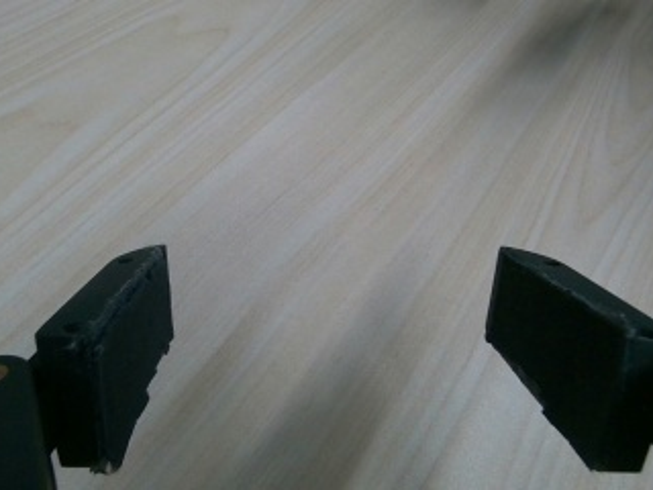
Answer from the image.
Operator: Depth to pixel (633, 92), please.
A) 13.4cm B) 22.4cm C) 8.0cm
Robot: B)
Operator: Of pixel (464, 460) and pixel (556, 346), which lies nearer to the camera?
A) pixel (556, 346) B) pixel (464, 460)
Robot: A)
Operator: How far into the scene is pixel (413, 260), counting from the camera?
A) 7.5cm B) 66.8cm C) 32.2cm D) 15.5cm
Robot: D)
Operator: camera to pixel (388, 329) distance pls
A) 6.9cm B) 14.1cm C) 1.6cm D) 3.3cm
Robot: B)
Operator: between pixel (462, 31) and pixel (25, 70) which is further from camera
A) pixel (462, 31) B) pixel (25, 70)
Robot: A)
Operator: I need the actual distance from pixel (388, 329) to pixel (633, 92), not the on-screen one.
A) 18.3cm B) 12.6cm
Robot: A)
